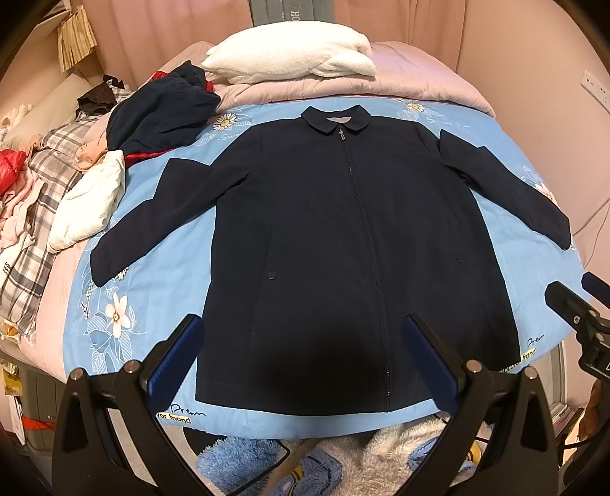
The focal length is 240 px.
1. If you measured straight from the spot at pixel (226, 145) to the spot at pixel (388, 295) with a ruler, what would you get (millimeters)?
The 3D distance between the spot at pixel (226, 145) and the spot at pixel (388, 295) comes to 480 millimeters.
2. If you measured straight from the spot at pixel (116, 276) to the spot at pixel (425, 203) with a ruler, what would you get (millimeters)?
The 3D distance between the spot at pixel (116, 276) and the spot at pixel (425, 203) comes to 609 millimeters.
3. If you measured straight from the spot at pixel (220, 379) to the spot at pixel (460, 137) with a ruler, what would you get (millimeters)?
The 3D distance between the spot at pixel (220, 379) and the spot at pixel (460, 137) comes to 785 millimeters.
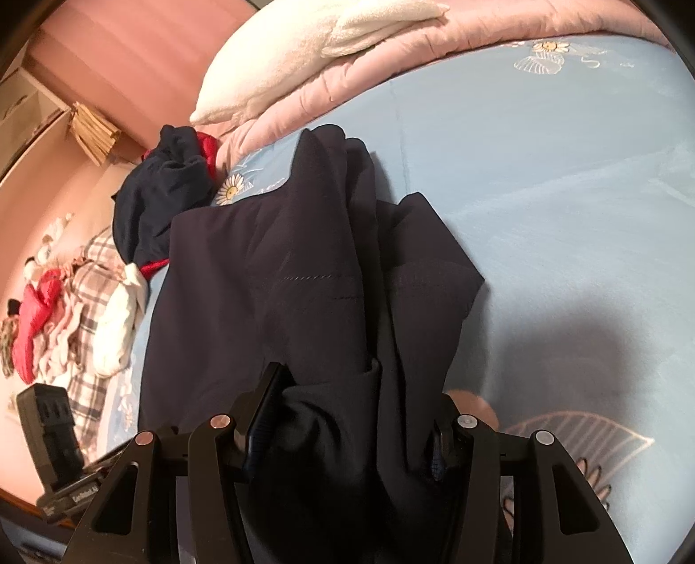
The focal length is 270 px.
4. If you measured straight from the spot at pixel (185, 447) to the spot at pixel (555, 251) with a ruler, what would you get (millimeters)?
The 3D distance between the spot at pixel (185, 447) and the spot at pixel (555, 251) comes to 170 millimeters.
5. If you measured straight from the spot at pixel (475, 358) to the spot at pixel (298, 119) with a ruler, what would you get (millimeters)?
The 3D distance between the spot at pixel (475, 358) and the spot at pixel (298, 119) comes to 451 millimeters.
6. If you measured straight from the spot at pixel (177, 130) to the spot at pixel (384, 365) with a ruler, what would you get (millimeters)?
The 3D distance between the spot at pixel (177, 130) and the spot at pixel (384, 365) comes to 633 millimeters.
